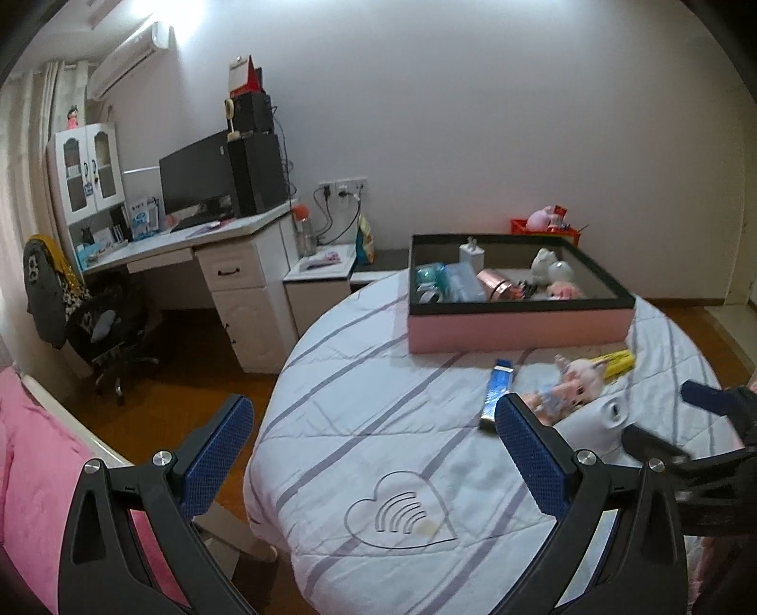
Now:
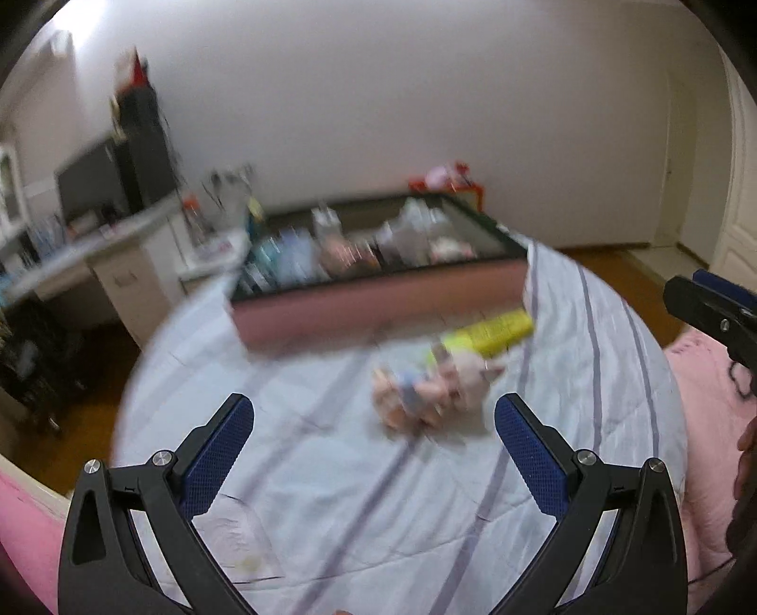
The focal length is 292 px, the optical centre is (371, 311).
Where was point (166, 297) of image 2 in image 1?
[268, 295]
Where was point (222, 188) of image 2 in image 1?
[332, 201]
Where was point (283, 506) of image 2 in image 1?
[458, 480]
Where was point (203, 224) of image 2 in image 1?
[310, 232]
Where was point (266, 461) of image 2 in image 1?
[442, 444]
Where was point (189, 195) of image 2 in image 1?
[298, 202]
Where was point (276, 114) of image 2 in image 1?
[389, 137]
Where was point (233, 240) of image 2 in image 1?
[340, 252]
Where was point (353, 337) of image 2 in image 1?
[504, 353]
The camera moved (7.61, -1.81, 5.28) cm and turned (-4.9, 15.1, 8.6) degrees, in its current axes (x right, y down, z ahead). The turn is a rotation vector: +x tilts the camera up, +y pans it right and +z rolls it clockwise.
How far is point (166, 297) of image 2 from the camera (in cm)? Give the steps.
Same point in image 1: (268, 295)
Lens distortion: too large to triangulate
Depth ≈ 89.3 cm
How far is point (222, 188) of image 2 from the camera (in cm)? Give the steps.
Same point in image 1: (332, 201)
Lens distortion: too large to triangulate
Depth ≈ 115.8 cm
